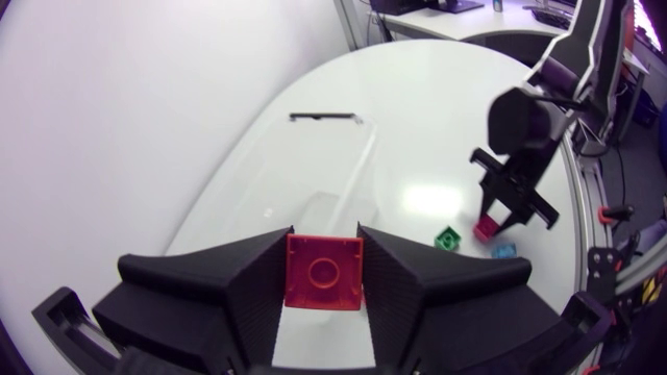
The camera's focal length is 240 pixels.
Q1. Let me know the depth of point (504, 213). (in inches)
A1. 12.1

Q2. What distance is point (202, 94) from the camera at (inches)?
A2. 22.8

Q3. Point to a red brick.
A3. (325, 271)

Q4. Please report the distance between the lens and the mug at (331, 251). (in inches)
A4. Not found.

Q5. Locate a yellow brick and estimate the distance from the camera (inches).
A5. No yellow brick in view.

